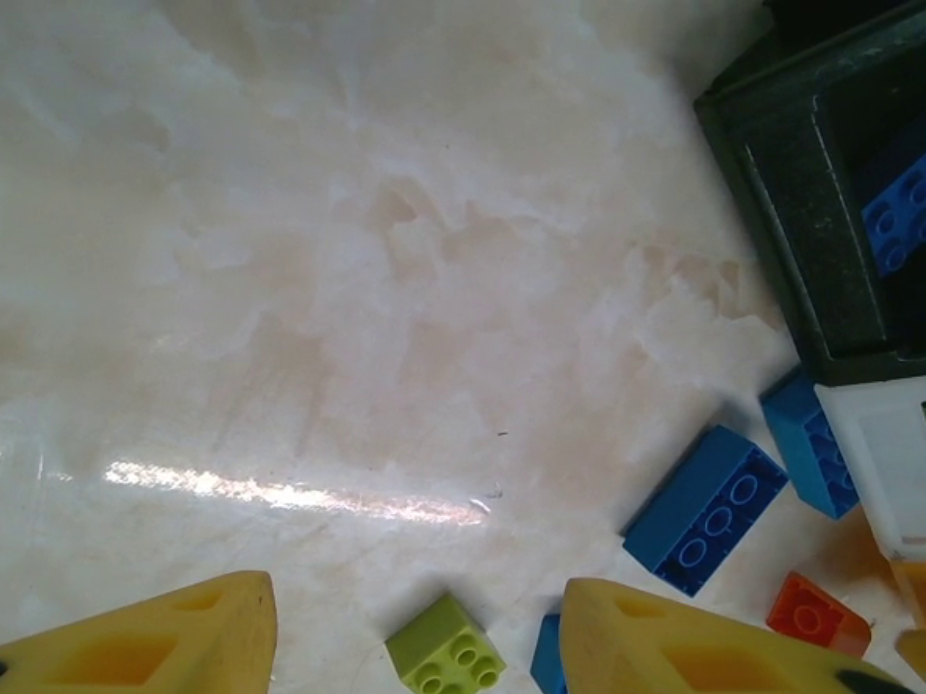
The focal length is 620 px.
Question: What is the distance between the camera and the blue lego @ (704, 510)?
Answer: 23.5 cm

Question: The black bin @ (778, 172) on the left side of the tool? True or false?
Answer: false

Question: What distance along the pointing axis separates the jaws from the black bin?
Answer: 11.9 cm

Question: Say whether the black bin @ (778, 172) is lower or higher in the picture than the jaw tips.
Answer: higher

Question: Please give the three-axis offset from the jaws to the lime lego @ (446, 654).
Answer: 1.0 cm right / 11.4 cm down / 8.6 cm forward

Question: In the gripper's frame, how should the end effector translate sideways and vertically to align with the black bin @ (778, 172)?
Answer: 10.5 cm right / 4.8 cm up

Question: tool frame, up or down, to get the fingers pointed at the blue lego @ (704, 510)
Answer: down

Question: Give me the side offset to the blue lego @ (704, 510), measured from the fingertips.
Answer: 10.9 cm right

